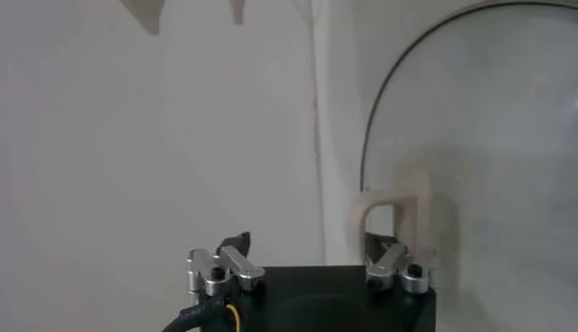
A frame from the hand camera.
Of the point at (451,54) and the point at (71,98), the lower depth value goes to the point at (451,54).
As the crow flies, the point at (451,54) to the point at (13,230) is 24 inches.
Along the camera's viewing axis, the point at (140,126) is 19 inches out.
The camera depth at the point at (13,230) is 18 inches.
For the point at (551,285) versus the point at (14,138), closer to the camera is the point at (551,285).
The camera depth at the point at (216,161) is 20 inches.
